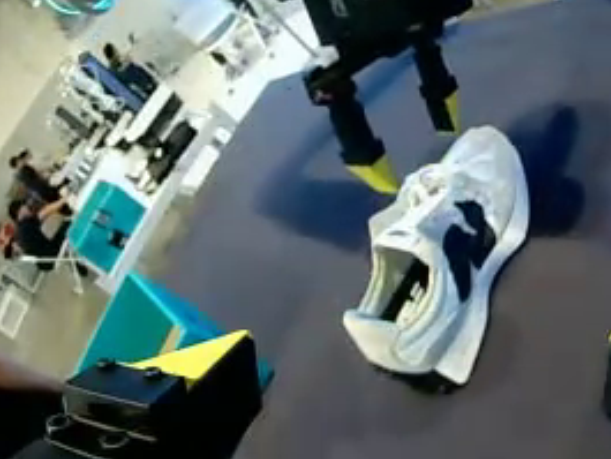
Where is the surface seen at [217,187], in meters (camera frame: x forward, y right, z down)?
(1.160, -0.212, -0.094)

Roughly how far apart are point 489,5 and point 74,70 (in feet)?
14.32

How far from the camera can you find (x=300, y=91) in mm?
1123

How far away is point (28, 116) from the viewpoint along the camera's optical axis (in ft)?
20.15

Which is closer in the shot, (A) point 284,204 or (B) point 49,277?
(A) point 284,204

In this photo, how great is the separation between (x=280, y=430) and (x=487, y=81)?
0.55 meters

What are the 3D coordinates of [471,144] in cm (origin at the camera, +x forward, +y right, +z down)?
(48.9, 17.5, -9.0)

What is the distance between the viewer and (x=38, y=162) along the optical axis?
19.698 ft

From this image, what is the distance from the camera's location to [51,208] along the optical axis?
15.610ft

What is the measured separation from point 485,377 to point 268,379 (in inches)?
12.50

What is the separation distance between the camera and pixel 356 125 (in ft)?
1.13

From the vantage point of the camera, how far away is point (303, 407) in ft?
1.86

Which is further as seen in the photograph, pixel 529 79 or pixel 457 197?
pixel 529 79

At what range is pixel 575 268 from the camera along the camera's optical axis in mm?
393

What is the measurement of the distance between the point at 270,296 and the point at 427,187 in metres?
0.37

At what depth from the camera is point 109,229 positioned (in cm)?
164.7

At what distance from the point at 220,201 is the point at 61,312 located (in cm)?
478.7

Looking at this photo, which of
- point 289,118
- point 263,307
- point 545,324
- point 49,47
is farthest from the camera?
point 49,47

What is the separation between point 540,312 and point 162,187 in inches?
60.66

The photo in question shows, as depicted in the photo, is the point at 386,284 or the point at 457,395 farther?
the point at 386,284

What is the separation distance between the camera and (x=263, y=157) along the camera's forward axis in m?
1.06

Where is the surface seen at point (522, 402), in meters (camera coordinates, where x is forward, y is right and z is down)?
(0.369, 0.174, 0.154)

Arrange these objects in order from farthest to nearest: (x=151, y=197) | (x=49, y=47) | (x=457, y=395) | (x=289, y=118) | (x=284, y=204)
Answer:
1. (x=49, y=47)
2. (x=151, y=197)
3. (x=289, y=118)
4. (x=284, y=204)
5. (x=457, y=395)
